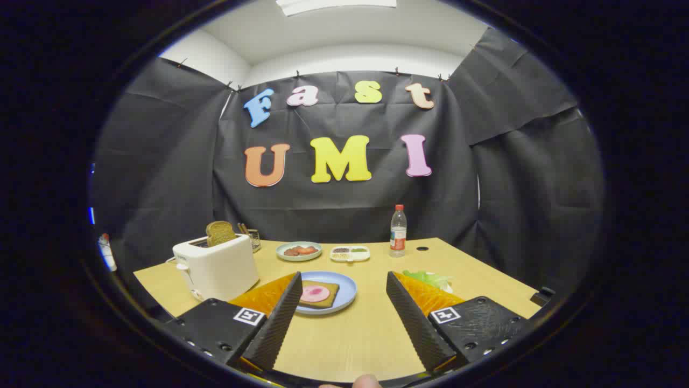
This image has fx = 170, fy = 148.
Say which is more distant from the camera: point [327, 309] or point [255, 204].
Point [255, 204].
Which object, point [459, 265] or point [232, 247], has more distance to the camera?
Point [459, 265].
Which is closer: point [262, 261], point [382, 315]?
Point [382, 315].
Determine the distance from point [459, 265] to point [327, 309]. I need it in cm.
45.9 cm.
distance camera point [302, 304]
I need it in cm.
29.4 cm.
